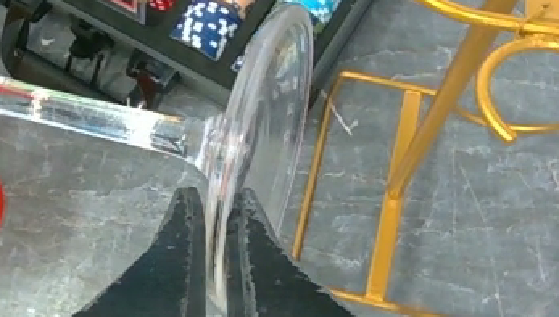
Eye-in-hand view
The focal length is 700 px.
Checking: how far is the spot at column 81, row 150 from my camera right now? I need it in inches.
Answer:
20.6
From this vantage point, how far off is the spot at column 356, row 131? I need it in inches.
Answer:
20.7
Determine the additional camera distance of the spot at column 87, row 272 over the spot at column 102, row 118. I need it in inches.
Answer:
13.3
The spot at column 353, row 301 — depth? I need it in inches.
Answer:
18.7
What's the camera's distance to the spot at column 142, row 131? I need it in inches.
Answer:
6.3
